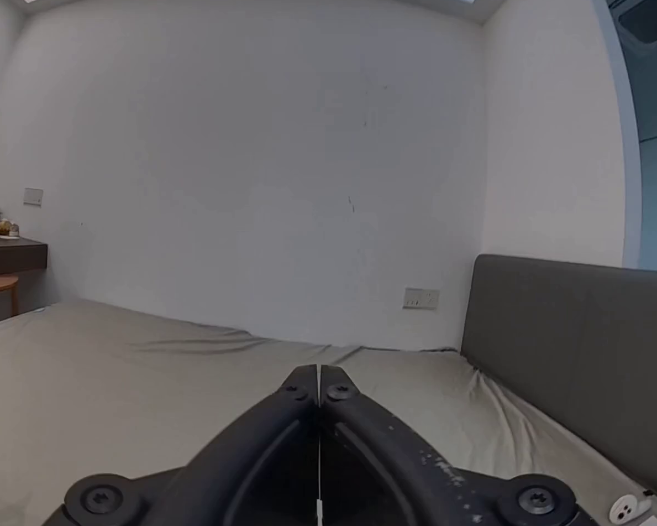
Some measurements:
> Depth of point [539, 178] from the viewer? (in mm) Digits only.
1048
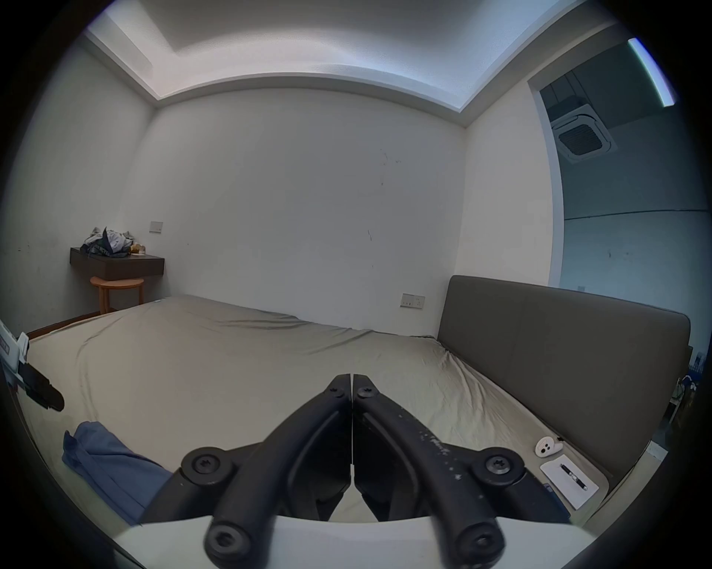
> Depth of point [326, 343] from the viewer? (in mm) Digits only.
1099
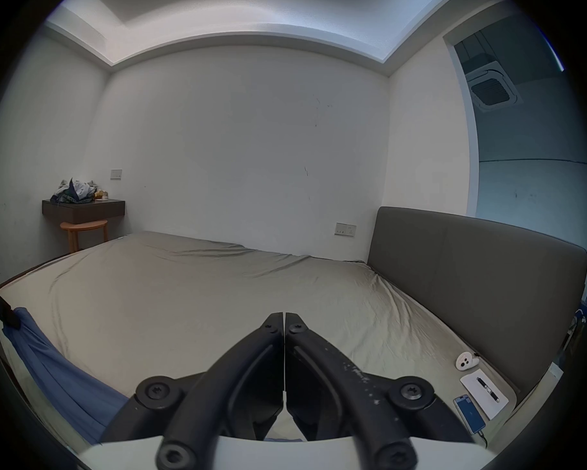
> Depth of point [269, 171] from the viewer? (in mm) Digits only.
1318
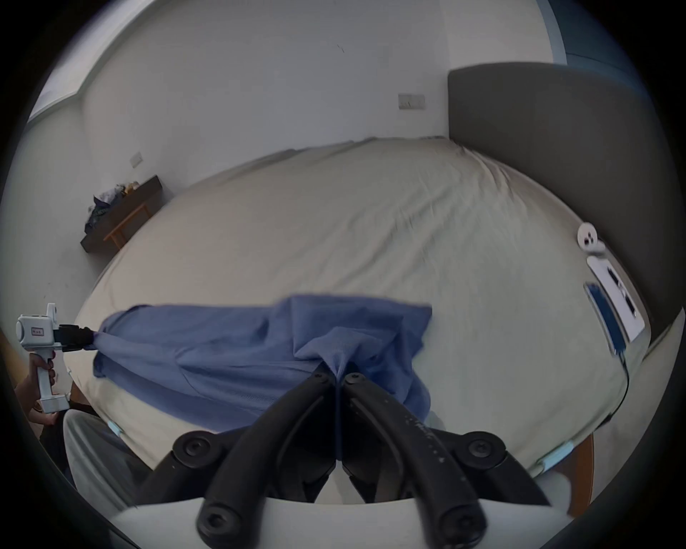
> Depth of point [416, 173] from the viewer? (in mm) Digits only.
570
